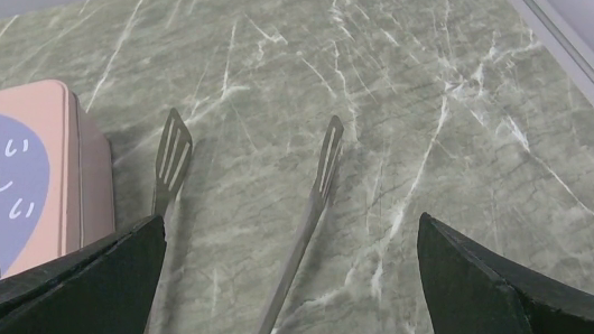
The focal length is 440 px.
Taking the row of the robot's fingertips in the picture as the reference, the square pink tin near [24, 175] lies above it.
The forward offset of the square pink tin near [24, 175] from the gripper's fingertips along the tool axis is 3.1 inches.
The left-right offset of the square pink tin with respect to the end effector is 6.2 inches left.
